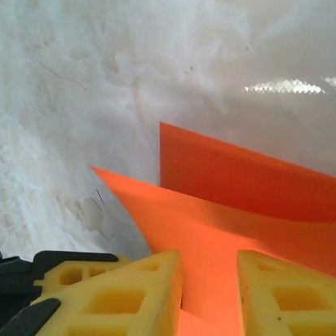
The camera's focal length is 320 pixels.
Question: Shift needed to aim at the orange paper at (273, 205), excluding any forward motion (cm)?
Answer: right by 2.2, up by 0.6

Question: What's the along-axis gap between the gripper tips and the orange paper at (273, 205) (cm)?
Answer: 2.1

